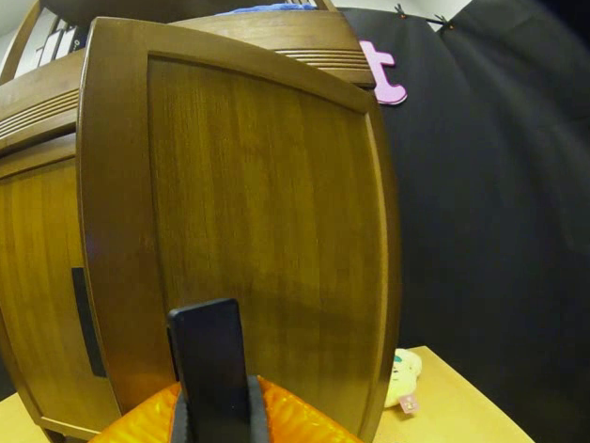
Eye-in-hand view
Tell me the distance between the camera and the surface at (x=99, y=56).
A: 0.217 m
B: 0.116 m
B

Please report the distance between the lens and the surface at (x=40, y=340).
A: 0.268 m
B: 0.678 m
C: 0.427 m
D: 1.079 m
A

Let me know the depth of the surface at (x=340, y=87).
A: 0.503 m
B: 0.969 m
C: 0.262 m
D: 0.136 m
C

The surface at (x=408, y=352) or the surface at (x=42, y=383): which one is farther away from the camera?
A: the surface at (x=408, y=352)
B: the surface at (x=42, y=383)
A

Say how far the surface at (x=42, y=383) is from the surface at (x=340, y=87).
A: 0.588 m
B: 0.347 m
A

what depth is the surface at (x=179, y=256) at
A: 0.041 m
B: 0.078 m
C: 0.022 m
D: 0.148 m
D

